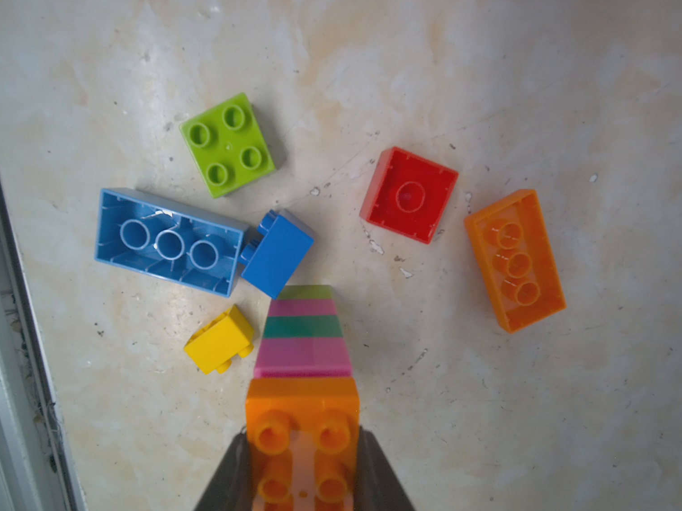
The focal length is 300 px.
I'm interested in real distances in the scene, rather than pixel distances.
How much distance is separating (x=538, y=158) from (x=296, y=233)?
0.430ft

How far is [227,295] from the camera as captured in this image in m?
0.139

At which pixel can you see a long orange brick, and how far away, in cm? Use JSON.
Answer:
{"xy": [515, 260], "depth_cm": 17.2}

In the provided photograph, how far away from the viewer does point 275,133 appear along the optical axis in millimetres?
149

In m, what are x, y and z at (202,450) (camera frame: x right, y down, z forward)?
(-0.090, 0.118, 0.183)

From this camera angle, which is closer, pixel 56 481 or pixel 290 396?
pixel 290 396

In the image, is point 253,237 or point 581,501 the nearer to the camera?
point 253,237

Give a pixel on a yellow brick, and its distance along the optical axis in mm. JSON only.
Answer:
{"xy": [219, 339], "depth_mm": 153}

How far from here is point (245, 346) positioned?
15.7cm

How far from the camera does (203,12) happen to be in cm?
13.5

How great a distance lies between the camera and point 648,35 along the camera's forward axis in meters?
0.164

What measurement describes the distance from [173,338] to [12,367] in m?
0.102

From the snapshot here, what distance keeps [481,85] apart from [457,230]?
6.6 cm

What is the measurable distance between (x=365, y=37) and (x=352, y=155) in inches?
1.93

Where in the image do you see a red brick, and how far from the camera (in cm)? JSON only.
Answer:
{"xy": [410, 195], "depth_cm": 14.6}

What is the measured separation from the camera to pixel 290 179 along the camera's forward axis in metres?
0.155

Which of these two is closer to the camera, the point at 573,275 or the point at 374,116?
the point at 374,116

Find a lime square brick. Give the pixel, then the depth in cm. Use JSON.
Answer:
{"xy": [227, 144], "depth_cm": 12.9}

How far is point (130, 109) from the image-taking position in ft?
0.453

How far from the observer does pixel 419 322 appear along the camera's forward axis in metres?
0.181

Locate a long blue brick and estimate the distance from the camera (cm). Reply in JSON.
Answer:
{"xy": [168, 242], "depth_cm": 13.5}

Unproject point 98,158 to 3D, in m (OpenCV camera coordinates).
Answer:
(-0.123, -0.046, 0.141)

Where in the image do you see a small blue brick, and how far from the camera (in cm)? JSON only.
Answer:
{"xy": [277, 253], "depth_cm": 13.1}
